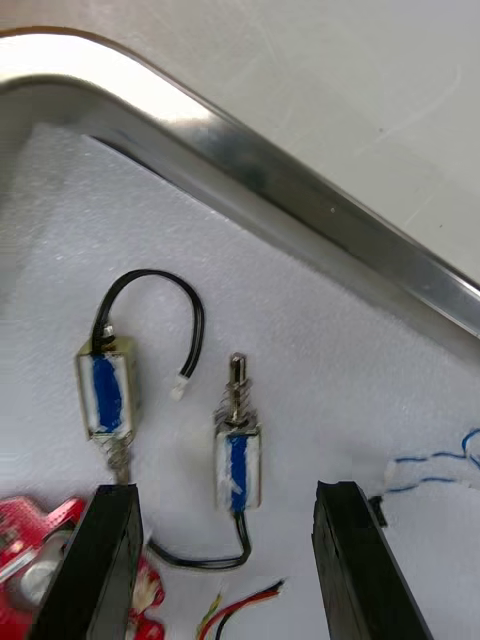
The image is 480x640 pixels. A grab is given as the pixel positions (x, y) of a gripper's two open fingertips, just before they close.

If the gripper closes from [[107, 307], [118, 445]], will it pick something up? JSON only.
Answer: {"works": false, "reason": "slips"}

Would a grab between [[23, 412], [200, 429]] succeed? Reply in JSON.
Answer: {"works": true}

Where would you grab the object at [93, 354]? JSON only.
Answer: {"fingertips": [[54, 400], [173, 396]]}

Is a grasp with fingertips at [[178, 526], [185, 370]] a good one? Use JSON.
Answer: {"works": false, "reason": "misses"}

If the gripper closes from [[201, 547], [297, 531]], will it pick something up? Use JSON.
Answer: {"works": false, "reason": "misses"}

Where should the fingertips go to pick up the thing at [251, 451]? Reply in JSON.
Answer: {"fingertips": [[182, 457], [288, 452]]}

